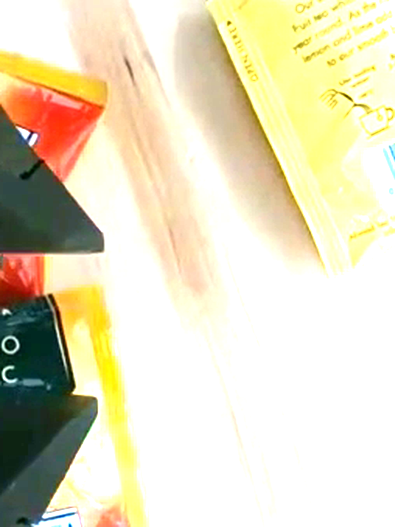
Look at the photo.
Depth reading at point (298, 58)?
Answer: Approximately 4.8 in
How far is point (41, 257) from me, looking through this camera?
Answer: Approximately 4.9 in
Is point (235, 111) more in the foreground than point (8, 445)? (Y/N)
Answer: N
